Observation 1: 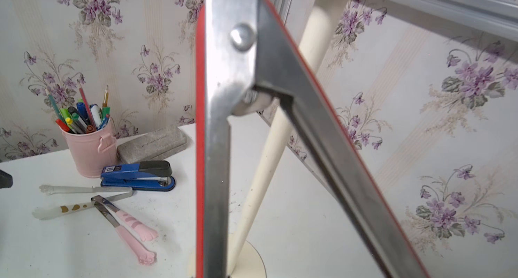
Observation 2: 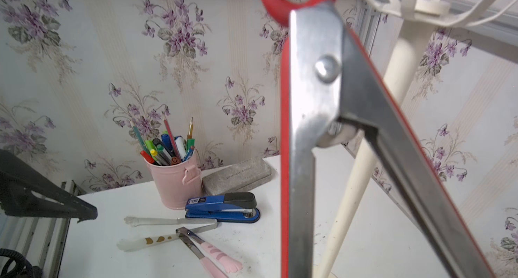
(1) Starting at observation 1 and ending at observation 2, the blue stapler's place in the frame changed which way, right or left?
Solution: Right
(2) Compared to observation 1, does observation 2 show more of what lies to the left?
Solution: Yes
